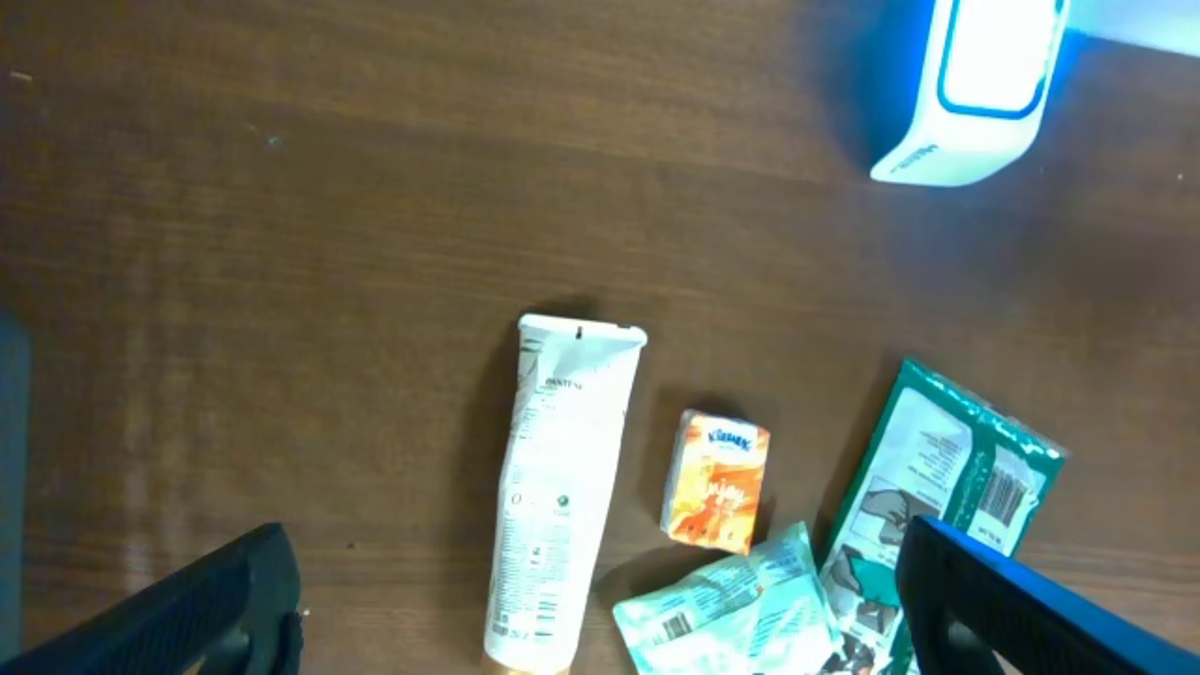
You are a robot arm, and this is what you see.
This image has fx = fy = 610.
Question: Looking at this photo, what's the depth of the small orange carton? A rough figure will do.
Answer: I'd say 0.35 metres.

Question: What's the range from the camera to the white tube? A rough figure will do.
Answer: Approximately 0.34 metres.

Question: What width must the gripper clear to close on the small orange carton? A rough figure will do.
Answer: About 0.05 metres.

